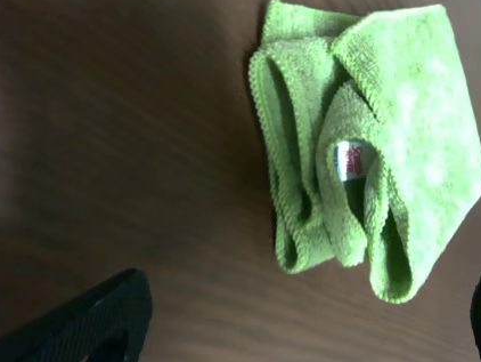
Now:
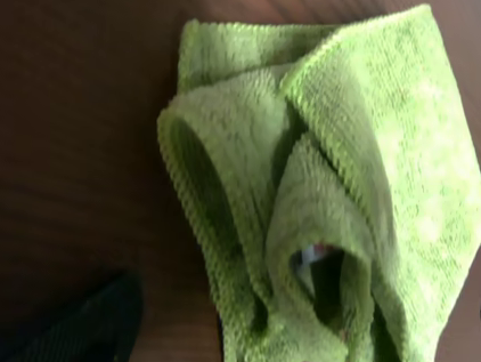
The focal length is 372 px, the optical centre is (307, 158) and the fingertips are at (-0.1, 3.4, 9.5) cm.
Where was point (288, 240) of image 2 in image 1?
[335, 135]
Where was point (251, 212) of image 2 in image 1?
[308, 126]
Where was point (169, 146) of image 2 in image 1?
[256, 78]
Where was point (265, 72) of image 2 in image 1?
[320, 38]
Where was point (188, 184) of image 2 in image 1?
[266, 106]
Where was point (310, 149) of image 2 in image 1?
[350, 90]
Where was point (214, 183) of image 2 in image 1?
[285, 107]
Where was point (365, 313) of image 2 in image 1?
[382, 209]
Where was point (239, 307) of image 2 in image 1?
[292, 201]
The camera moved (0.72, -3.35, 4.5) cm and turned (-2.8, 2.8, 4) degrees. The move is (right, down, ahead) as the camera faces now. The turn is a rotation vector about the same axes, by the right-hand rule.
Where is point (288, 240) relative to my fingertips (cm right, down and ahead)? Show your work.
Same point in image 1: (335, 135)
Lens distortion: small
Without the rotation = (335, 135) rotated by (2.8, -2.8, -4) degrees = (315, 115)
Shift in y = 115 - 240 = -125 px
Pixels from centre = 115 - 158 = -43 px
Depth = (focal length × move down - pixels from centre × move ahead) / shift = (372 × (-3.35) - (-43) × 4.5) / (-125) = (-1246.2 - (-193.5)) / (-125) = -1052.7 / (-125) = 8.4 cm
Right of the camera = (x - centre x) × depth / focal length = (288 - 307) × 8.4 / 372 = -0.4 cm
Down from the camera = (y - centre y) × depth / focal length = (240 - 158) × 8.4 / 372 = 1.9 cm
From the fingertips = (right, down, depth) - fingertips = (-0.4, 1.9, 8.4) - (-0.1, 3.4, 9.5) = (-0.3, -1.5, -1.1) cm
Between the fingers? no
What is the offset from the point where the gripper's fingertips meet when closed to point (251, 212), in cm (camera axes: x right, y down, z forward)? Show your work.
Same point in image 1: (308, 126)
Lens distortion: small
Without the rotation = (308, 126) rotated by (2.8, -2.8, -4) degrees = (287, 108)
Shift in y = 108 - 212 = -104 px
Pixels from centre = 108 - 158 = -50 px
Depth = (focal length × move down - pixels from centre × move ahead) / shift = (372 × (-3.35) - (-50) × 4.5) / (-104) = (-1246.2 - (-225)) / (-104) = -1021.2 / (-104) = 9.8 cm
Right of the camera = (x - centre x) × depth / focal length = (251 - 307) × 9.8 / 372 = -1.5 cm
Down from the camera = (y - centre y) × depth / focal length = (212 - 158) × 9.8 / 372 = 1.4 cm
From the fingertips = (right, down, depth) - fingertips = (-1.5, 1.4, 9.8) - (-0.1, 3.4, 9.5) = (-1.4, -2.0, 0.3) cm
Between the fingers? maybe
